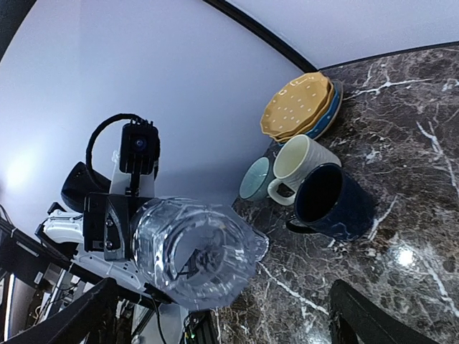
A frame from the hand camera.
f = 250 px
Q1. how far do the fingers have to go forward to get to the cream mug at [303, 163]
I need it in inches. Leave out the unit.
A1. 11.0

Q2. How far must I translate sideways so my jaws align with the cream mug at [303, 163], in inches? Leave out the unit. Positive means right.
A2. 4.9

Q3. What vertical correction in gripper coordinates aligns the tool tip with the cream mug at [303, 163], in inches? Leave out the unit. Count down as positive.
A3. 2.4

